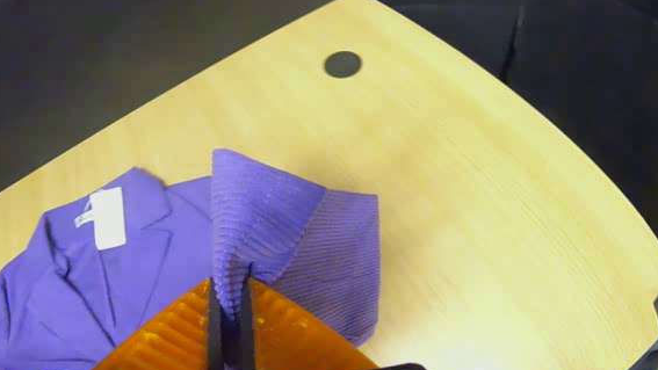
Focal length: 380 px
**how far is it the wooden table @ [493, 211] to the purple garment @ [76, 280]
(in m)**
Roughly 0.489 m in a straight line.

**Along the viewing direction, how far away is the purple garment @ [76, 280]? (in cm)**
It's roughly 37.4 cm from the lens.

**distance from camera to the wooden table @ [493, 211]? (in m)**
Approximately 0.369 m.

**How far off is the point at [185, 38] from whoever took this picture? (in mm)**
It's 442 mm away.

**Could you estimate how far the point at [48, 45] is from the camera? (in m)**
The depth is 0.309 m.

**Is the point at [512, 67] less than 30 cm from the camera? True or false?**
false

